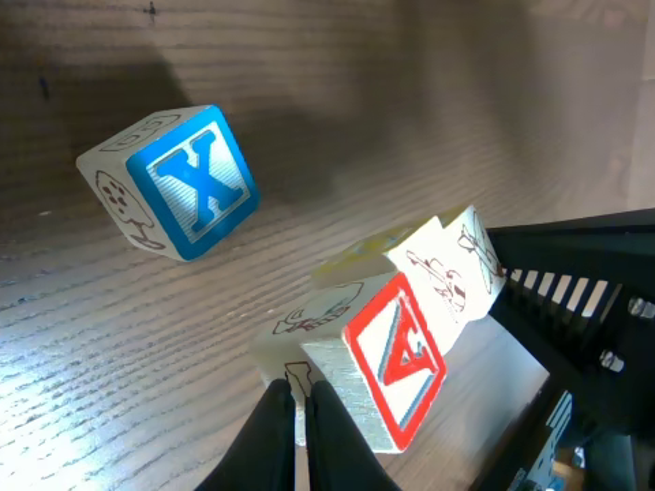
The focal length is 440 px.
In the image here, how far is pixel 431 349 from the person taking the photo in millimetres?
108

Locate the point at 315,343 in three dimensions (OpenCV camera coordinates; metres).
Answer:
(-0.003, 0.020, 0.092)

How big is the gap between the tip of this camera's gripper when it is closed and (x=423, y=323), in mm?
35

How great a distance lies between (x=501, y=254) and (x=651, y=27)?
76.9cm

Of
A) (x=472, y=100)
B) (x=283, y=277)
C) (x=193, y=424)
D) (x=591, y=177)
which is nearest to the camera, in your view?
(x=193, y=424)

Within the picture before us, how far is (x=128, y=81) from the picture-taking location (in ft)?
0.396

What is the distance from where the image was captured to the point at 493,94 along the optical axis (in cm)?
30.6

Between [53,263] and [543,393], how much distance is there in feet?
1.768

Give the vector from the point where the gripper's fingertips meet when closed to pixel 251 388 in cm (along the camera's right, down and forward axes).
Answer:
(-2.4, 2.3, 7.9)

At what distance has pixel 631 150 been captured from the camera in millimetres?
738

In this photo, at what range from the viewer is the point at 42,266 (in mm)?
111

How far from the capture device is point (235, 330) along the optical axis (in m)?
0.163

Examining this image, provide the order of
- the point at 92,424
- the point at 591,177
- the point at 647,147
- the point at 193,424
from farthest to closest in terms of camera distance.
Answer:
the point at 647,147
the point at 591,177
the point at 193,424
the point at 92,424

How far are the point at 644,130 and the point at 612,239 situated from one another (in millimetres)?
754

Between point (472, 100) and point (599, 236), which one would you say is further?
point (472, 100)

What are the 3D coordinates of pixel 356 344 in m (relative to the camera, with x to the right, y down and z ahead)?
(0.006, 0.020, 0.090)

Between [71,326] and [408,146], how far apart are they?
0.179 meters

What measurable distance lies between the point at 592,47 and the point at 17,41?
0.540 m

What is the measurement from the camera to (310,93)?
17.6 cm

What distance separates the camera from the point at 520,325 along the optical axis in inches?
6.18

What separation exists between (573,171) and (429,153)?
32.0 cm

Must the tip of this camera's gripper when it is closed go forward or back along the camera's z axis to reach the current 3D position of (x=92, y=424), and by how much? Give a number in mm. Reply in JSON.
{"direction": "forward", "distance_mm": 32}

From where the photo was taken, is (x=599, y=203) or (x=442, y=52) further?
(x=599, y=203)

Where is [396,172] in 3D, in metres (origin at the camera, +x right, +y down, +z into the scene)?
(0.035, -0.037, 0.230)

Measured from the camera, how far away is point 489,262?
15.1 centimetres

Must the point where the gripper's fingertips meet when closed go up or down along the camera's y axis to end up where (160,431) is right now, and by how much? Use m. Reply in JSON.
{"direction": "down", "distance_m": 0.028}

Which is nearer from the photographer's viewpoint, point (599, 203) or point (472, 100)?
point (472, 100)
